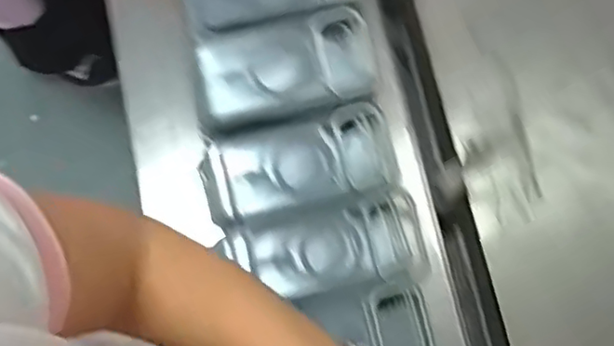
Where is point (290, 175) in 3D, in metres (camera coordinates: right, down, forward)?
(-0.017, 0.002, 0.644)

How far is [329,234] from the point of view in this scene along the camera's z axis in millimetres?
557

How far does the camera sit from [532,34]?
28.61 inches

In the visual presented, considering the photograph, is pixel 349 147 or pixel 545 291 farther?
pixel 545 291

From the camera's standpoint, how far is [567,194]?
0.708m

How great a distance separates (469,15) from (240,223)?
0.373 metres

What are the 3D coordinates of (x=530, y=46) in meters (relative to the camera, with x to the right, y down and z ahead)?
(0.256, -0.144, 0.726)

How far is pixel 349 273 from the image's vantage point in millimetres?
549

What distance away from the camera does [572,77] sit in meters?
0.717

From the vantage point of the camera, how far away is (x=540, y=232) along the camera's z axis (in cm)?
71.6

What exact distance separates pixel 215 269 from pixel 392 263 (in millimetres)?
220

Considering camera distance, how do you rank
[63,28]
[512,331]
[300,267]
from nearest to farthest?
1. [300,267]
2. [512,331]
3. [63,28]

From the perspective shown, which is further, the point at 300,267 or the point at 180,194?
the point at 180,194

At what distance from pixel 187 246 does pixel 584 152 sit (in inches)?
19.85

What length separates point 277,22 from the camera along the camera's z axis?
565mm

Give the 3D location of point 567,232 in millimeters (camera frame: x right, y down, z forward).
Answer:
(289, 67, 705)

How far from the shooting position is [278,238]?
562 millimetres

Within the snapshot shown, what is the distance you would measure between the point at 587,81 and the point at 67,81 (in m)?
1.148

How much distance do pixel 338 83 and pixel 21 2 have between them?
2.022 feet

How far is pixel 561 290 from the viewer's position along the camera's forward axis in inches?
27.65

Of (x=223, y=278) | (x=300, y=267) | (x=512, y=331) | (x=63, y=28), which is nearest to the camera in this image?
(x=223, y=278)

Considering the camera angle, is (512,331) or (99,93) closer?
(512,331)

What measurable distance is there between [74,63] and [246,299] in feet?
3.916
